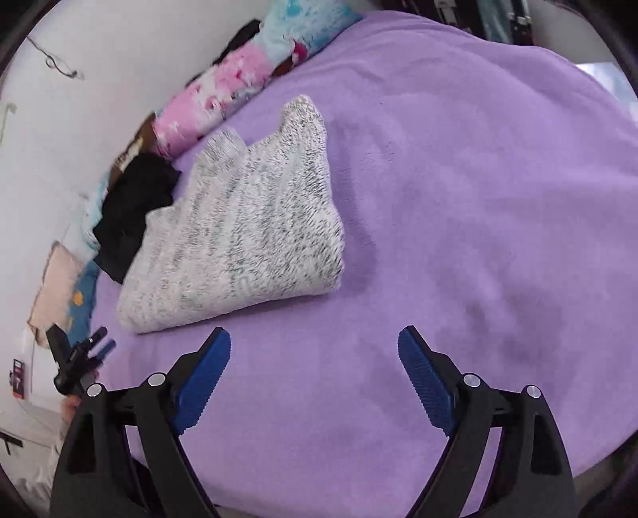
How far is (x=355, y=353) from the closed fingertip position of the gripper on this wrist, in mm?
84

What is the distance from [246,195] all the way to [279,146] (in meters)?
0.081

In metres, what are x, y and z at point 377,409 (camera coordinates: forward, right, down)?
(0.168, 0.050, 0.114)

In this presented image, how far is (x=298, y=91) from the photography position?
0.492m

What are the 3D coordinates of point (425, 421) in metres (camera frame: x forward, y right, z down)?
(0.145, 0.084, 0.118)

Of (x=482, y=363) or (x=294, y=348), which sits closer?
(x=482, y=363)

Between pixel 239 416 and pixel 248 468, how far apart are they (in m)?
0.064

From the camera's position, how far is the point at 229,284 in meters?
0.232

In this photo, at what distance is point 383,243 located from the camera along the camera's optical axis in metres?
0.228

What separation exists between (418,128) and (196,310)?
1.137ft

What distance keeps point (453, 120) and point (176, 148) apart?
3.071 feet

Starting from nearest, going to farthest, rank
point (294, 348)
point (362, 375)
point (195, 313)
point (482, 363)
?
point (482, 363)
point (362, 375)
point (294, 348)
point (195, 313)

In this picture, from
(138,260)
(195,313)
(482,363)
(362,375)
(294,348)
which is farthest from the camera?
(138,260)

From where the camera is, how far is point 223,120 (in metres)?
0.702

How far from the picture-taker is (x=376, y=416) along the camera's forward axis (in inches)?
6.48

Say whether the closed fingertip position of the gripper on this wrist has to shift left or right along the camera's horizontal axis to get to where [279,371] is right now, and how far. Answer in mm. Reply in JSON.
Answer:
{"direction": "left", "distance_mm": 35}

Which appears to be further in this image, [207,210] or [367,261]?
[207,210]

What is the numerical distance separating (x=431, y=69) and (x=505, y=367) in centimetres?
39.8

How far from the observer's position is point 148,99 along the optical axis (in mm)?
847

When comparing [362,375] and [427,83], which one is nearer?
[362,375]

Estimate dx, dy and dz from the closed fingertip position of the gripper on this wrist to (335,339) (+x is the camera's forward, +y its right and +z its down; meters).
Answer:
(0.081, 0.017, 0.028)

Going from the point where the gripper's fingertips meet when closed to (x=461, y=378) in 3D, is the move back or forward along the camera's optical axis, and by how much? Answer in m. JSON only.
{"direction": "back", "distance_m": 0.062}

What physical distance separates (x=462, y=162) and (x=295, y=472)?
334 millimetres

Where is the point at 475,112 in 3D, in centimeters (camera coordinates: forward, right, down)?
(18.6, 17.6, -16.9)

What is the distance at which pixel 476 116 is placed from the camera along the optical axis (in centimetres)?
18.5

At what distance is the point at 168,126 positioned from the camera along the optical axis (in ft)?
2.356

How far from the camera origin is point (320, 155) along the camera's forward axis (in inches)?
9.64
